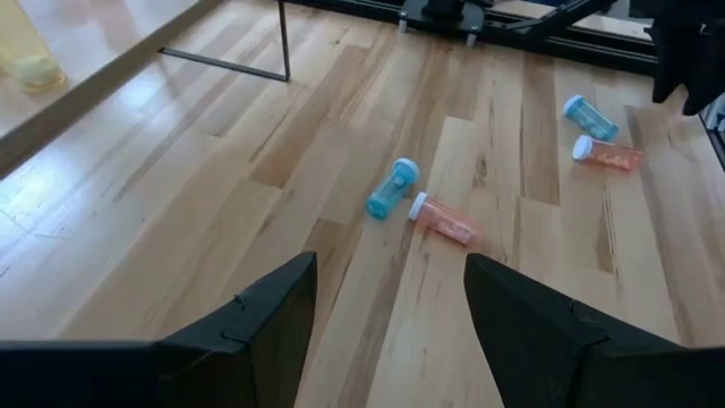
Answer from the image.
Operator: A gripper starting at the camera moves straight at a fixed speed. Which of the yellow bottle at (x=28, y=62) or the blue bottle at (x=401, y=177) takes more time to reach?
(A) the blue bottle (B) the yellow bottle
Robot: A
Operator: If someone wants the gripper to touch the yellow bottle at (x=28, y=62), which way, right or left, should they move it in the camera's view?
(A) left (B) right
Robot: A
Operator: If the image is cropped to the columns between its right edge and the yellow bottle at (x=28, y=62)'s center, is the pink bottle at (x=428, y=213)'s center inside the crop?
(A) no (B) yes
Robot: B
